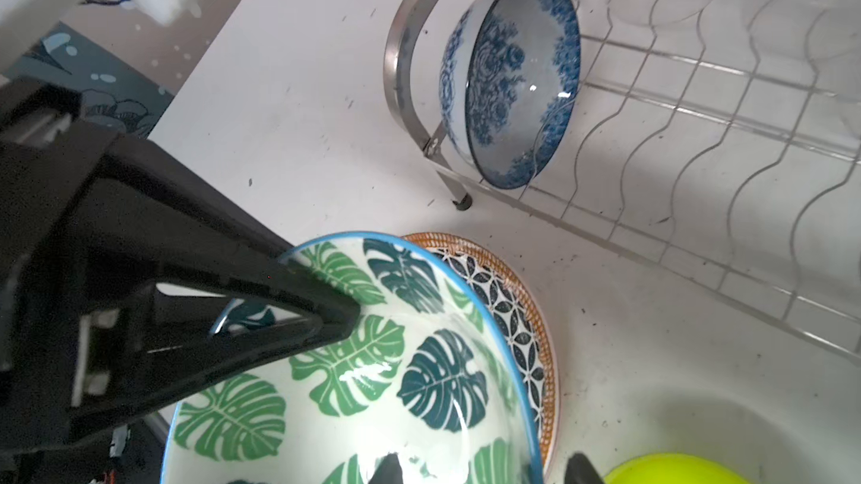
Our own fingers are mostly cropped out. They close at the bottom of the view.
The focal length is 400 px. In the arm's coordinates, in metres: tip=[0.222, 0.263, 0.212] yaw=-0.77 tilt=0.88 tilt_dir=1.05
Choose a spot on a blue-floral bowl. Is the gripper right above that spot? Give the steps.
Blue-floral bowl: pixel (509, 79)
Spot straight below the gripper: (504, 462)
Error right in the image ≈ -0.016 m
Error up in the image ≈ 0.226 m
Image right, in the arm's axes = (cos(yaw), sin(yaw)) = (cos(-0.77), sin(-0.77)) = (0.718, -0.696)
Image up, in the arm's axes = (-sin(yaw), cos(yaw)) = (0.696, 0.718)
Move = error right × image right + error up × image up = -0.016 × (0.718, -0.696) + 0.226 × (0.696, 0.718) = (0.146, 0.173) m
Goal = tip + move = (0.222, 0.263) + (0.146, 0.173) = (0.368, 0.436) m
Length of the move = √(0.146² + 0.173²) = 0.226 m
Lined up (within 0.02 m)? 0.226 ≥ 0.02, so no
